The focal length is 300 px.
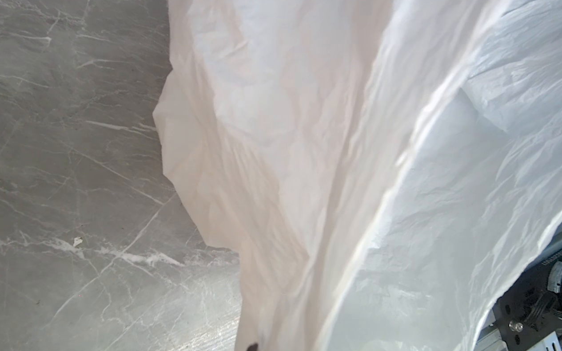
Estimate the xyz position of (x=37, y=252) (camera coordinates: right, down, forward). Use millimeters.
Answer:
(-192, 57, 222)

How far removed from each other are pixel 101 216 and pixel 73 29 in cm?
14.5

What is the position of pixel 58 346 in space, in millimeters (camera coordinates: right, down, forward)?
(-177, 128, 221)

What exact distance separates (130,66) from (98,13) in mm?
47

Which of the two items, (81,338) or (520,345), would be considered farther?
(520,345)

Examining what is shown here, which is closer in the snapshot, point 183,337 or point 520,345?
point 183,337

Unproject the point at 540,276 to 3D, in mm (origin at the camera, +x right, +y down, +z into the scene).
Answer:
(298, 111, 358)

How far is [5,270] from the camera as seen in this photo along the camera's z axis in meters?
0.21

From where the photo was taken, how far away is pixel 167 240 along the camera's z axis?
0.819 ft

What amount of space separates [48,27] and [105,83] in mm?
58

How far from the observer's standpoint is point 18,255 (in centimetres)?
21.8

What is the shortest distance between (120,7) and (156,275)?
0.707 feet

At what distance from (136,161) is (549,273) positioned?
462mm

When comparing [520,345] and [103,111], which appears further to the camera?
[520,345]

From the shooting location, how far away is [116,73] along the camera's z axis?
0.25 metres

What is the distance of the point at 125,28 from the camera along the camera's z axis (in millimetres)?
253

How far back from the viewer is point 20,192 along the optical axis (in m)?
0.22

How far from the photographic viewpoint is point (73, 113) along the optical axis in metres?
0.24

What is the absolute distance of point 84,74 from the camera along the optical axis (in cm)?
24.1

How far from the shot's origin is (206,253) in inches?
10.16

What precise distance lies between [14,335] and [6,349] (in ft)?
0.04
